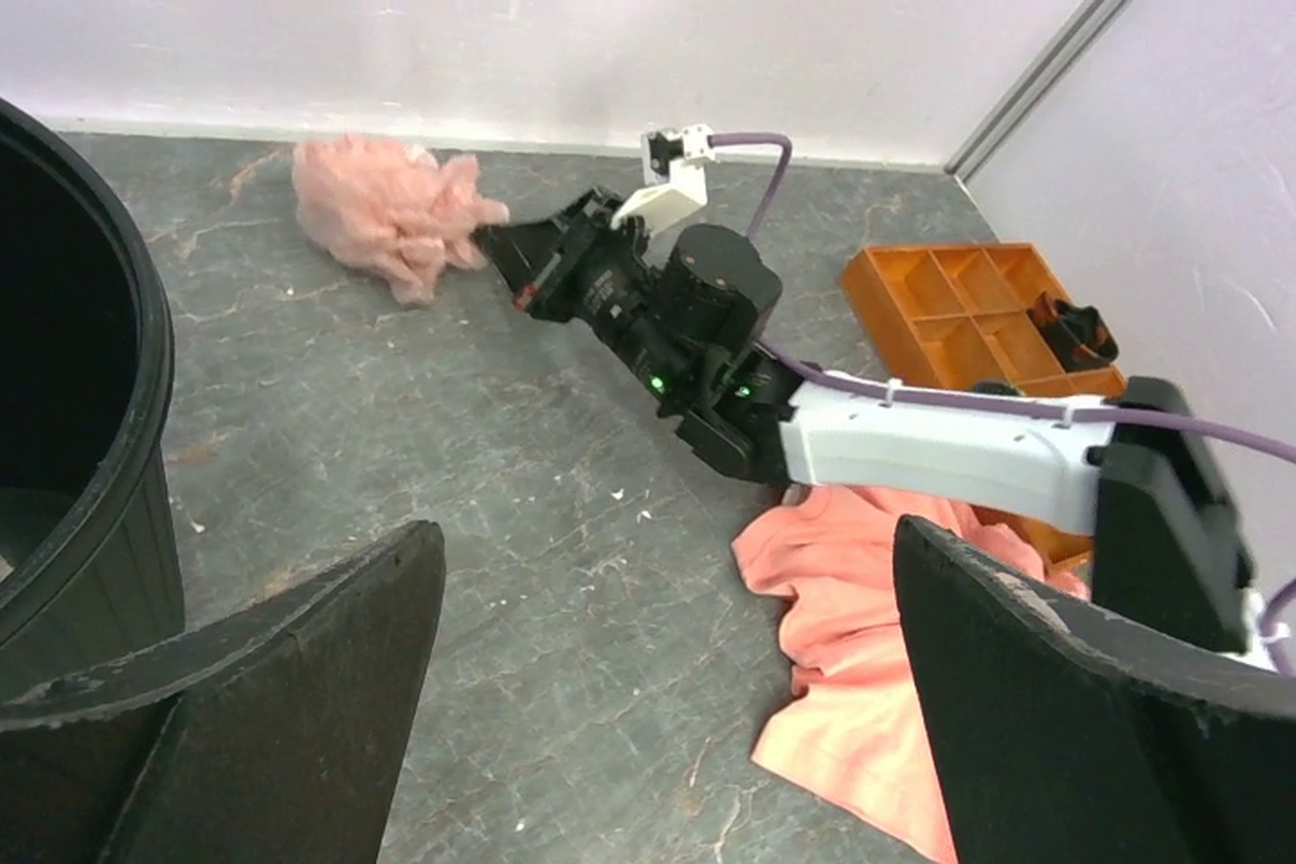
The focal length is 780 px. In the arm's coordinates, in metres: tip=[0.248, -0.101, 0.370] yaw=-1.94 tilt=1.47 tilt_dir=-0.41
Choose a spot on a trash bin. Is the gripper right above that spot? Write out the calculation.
Trash bin: at (40, 567)
Going straight down, the gripper lands at: (445, 801)
Offset right in the image ≈ -0.130 m
Offset up in the image ≈ 0.011 m
Image right, in the arm's axes = (cos(yaw), sin(yaw)) = (cos(-1.94), sin(-1.94)) = (-0.361, -0.933)
Image up, in the arm's axes = (-sin(yaw), cos(yaw)) = (0.933, -0.361)
Move = offset right * image right + offset up * image up = -0.130 * (-0.361, -0.933) + 0.011 * (0.933, -0.361) = (0.057, 0.117) m
Target = tip + move = (0.248, -0.101) + (0.057, 0.117) = (0.305, 0.016) m
Distance to move = sqrt(0.057^2 + 0.117^2) = 0.130 m
Lined up (within 0.02 m)? 0.130 >= 0.02, so no
